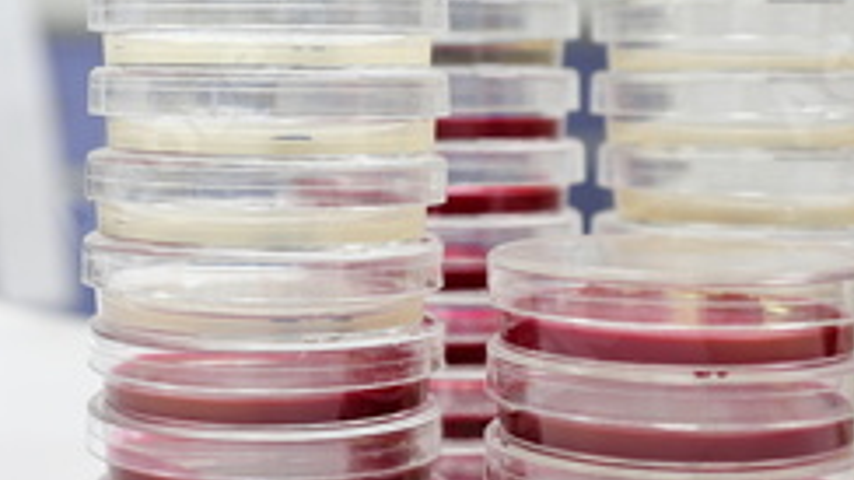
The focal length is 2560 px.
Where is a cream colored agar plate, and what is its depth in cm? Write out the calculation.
Location: (264, 225)
Edges: (99, 225), (425, 225)
Size in pixels = 425 − 99 = 326 px
True size ≈ 8.5 cm
Depth = focal length × true size / size in pixels = 2560 × 8.5 / 326 = 66.7 cm
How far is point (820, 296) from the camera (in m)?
0.64
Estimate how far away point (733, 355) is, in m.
0.64
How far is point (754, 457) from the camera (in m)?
0.64
